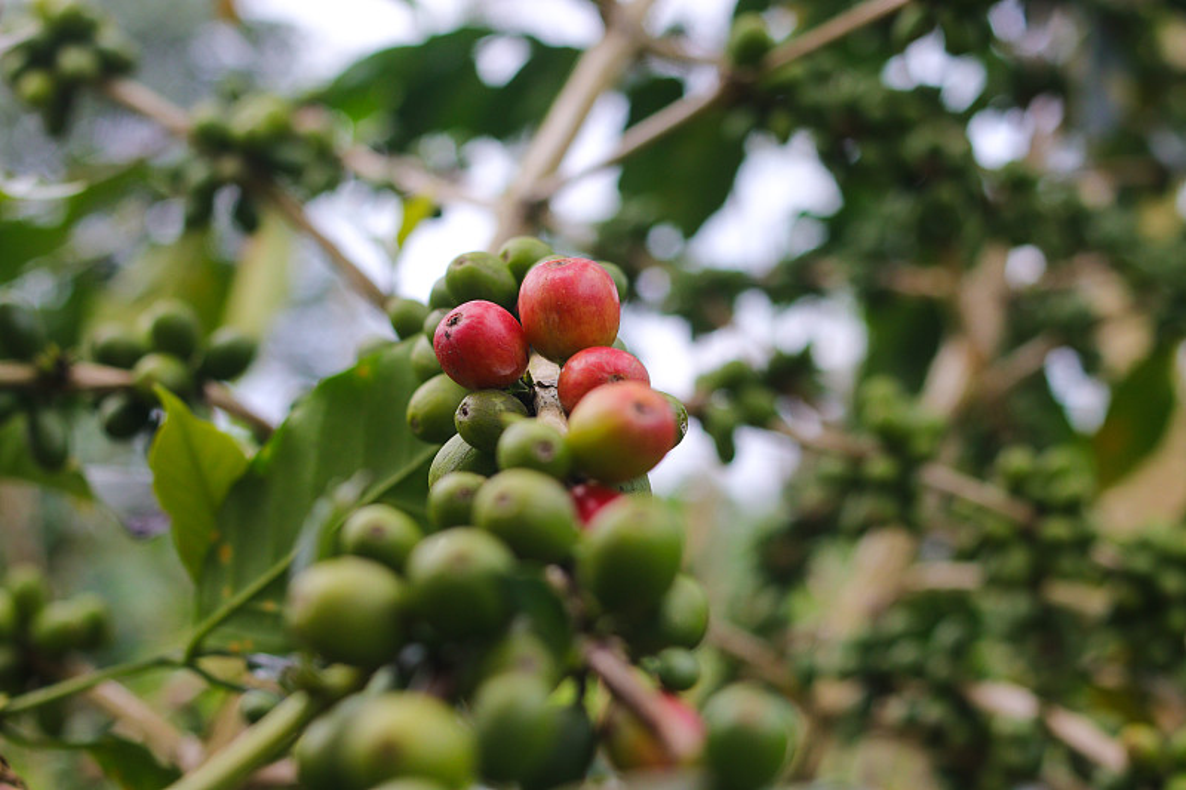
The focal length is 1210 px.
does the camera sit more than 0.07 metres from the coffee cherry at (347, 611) Yes.
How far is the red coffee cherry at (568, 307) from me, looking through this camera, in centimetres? Roughly 17.5 centimetres.
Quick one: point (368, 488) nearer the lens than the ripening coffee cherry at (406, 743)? No.
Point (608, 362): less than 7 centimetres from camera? No.
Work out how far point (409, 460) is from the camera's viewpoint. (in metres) Roughly 0.222 metres.
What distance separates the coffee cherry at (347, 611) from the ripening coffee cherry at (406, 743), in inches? Roughly 0.7 inches.
